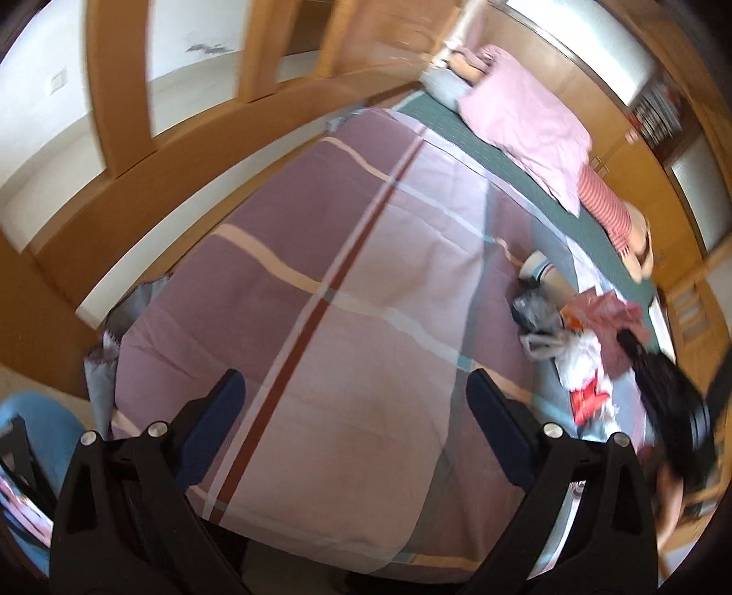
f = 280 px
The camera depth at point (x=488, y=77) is 52.6 cm.
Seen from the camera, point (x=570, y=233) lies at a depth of 55.0 cm.
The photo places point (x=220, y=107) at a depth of 18.3 cm.
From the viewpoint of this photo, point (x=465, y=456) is 21.2 cm away.
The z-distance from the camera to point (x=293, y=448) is 17.6 cm.
